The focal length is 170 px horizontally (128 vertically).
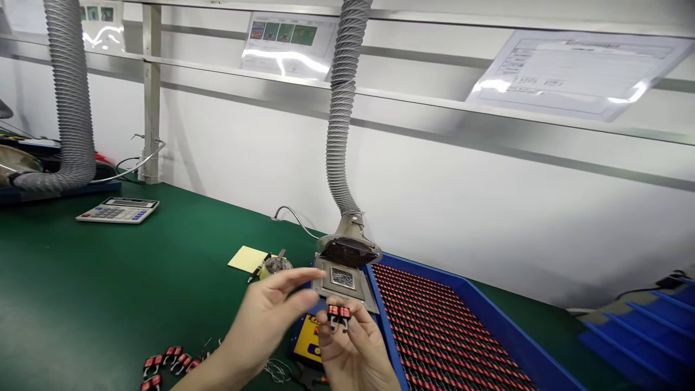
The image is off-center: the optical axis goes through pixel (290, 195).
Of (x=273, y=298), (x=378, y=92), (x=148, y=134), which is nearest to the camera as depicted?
(x=273, y=298)

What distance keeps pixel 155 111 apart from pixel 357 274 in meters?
1.149

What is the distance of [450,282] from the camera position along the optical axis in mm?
616

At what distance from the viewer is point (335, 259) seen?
487 mm

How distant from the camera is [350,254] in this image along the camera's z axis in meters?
0.461

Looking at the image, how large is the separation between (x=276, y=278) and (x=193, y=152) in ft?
3.252

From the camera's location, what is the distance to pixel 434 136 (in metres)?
0.582

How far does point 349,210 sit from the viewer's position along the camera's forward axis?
606 mm

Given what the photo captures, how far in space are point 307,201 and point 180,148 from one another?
79.4cm

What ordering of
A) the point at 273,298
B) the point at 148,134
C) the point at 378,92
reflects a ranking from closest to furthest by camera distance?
1. the point at 273,298
2. the point at 378,92
3. the point at 148,134

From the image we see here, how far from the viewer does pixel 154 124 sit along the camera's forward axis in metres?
0.799

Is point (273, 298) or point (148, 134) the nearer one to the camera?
point (273, 298)

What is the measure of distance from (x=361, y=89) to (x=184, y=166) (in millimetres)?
973

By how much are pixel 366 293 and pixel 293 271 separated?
319 millimetres

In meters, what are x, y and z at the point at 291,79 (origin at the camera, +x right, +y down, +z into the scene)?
(0.005, -0.546, 0.605)

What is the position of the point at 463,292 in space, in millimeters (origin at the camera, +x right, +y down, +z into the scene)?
(603, 450, 590)

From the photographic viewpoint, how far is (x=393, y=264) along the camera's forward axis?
2.112ft

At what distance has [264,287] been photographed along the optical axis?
18.1 centimetres

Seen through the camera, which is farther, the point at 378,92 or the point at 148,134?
the point at 148,134

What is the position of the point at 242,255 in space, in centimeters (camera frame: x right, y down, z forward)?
(-14.7, 25.0, 53.0)

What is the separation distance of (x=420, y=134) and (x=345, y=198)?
396 mm

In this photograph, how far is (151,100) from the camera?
2.409ft
